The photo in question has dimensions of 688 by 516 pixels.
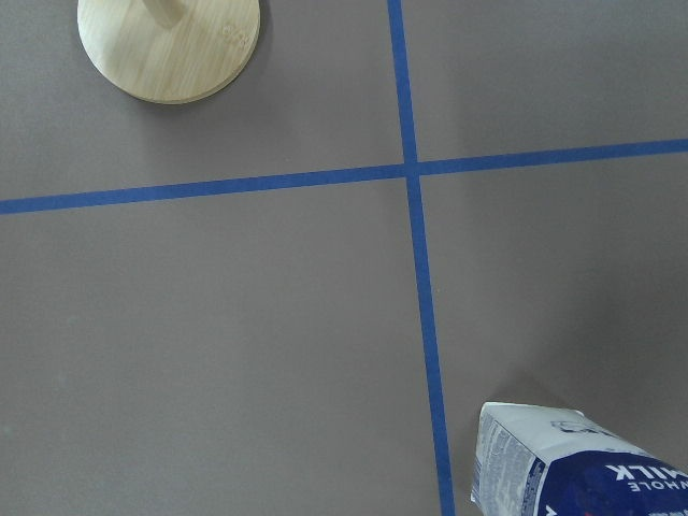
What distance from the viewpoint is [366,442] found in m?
0.360

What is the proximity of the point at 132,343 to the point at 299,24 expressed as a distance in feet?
0.859

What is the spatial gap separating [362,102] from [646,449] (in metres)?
0.330

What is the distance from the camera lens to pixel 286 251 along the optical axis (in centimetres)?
36.2

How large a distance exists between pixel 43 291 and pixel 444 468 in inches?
12.42

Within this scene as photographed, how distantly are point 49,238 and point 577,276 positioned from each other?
1.260 ft

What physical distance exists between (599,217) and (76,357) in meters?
0.393

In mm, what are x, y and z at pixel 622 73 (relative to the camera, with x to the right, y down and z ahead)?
(208, -139, 372)

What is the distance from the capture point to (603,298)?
1.204ft

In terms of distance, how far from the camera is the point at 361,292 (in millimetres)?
363

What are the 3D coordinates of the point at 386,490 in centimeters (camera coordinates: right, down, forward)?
(3.1, 16.7, 36.0)

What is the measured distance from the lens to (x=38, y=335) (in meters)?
0.356

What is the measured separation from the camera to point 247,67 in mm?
365

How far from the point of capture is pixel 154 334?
14.10 inches

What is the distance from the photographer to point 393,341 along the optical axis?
1.189 ft

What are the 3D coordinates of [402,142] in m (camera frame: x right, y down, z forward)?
(0.043, -0.086, 0.366)

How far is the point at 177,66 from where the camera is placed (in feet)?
1.155
